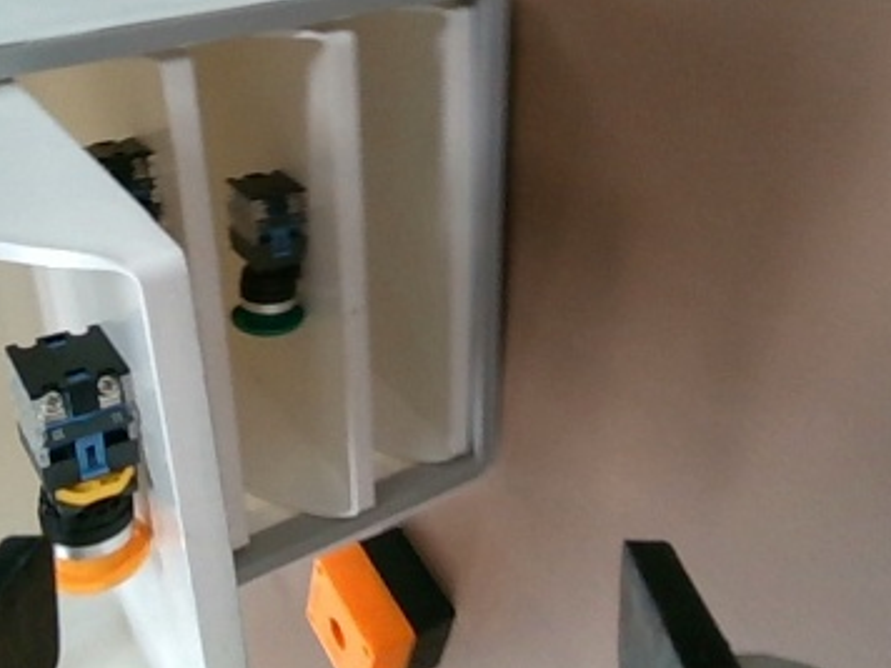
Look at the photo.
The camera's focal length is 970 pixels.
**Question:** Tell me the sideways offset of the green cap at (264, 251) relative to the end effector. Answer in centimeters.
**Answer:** left by 5.6

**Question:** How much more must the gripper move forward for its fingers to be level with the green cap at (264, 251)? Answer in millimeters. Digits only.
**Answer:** 313

